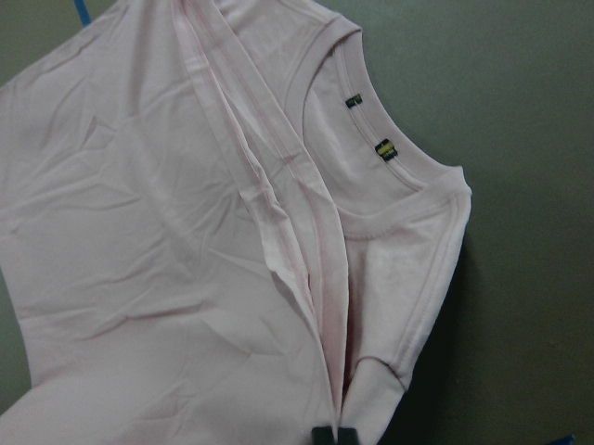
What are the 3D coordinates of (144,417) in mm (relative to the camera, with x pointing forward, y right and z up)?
(333, -119, -153)

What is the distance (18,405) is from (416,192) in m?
0.381

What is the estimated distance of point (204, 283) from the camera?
1.150 ft

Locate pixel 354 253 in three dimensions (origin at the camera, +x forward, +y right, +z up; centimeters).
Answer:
(31.2, 4.1, -2.4)

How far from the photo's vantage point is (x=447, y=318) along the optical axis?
298 millimetres

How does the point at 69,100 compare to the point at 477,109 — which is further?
the point at 69,100

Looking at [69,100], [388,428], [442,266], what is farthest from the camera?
[69,100]

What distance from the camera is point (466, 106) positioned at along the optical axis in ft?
1.030

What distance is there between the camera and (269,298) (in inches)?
13.06

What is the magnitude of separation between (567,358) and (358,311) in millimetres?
136

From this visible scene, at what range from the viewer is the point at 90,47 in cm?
42.1

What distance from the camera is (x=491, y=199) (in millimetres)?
300

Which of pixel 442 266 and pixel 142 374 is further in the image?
pixel 142 374

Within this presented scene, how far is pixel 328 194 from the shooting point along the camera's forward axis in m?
0.326

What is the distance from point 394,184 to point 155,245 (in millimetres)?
206

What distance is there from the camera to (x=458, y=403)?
289mm

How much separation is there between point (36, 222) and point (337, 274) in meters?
0.299

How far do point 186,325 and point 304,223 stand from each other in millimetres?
129

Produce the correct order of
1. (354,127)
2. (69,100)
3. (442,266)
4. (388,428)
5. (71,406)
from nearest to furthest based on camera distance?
(442,266) → (388,428) → (354,127) → (71,406) → (69,100)

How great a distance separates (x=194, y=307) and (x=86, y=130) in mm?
203

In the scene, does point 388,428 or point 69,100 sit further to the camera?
point 69,100

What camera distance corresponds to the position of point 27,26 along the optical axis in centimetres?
44.9

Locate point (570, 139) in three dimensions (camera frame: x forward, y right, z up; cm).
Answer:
(29.1, 18.5, 5.6)
